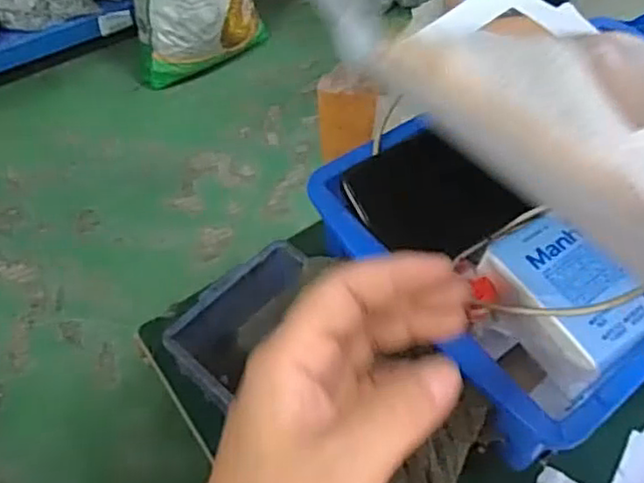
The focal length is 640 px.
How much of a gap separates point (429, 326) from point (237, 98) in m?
1.474

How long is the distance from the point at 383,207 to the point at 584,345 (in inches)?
7.25

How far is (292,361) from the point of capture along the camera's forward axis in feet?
0.721

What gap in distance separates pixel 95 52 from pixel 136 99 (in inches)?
7.37

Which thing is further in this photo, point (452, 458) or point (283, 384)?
point (452, 458)

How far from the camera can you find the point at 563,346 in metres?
0.341

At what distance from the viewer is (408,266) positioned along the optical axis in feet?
0.786

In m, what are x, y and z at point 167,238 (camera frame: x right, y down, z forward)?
(-0.334, -0.010, 1.406)

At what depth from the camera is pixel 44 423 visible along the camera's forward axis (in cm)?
120.2

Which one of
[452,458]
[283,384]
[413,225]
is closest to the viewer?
[283,384]

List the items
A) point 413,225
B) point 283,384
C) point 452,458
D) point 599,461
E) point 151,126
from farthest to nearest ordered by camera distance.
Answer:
point 151,126 > point 413,225 > point 599,461 > point 452,458 > point 283,384

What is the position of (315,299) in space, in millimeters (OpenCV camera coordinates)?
(-2, 20, 230)

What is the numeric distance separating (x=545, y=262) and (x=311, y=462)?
0.677 ft

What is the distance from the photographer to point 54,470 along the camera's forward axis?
3.917ft

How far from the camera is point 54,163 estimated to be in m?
1.536

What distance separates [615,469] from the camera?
376mm

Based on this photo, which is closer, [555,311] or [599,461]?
[555,311]

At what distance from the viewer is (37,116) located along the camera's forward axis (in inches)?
62.76

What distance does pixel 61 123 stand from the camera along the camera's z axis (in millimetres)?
1592

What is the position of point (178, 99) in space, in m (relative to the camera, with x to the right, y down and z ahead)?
(-0.374, -0.373, 1.657)

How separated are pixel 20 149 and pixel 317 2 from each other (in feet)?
2.987

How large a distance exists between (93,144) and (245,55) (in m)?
0.459
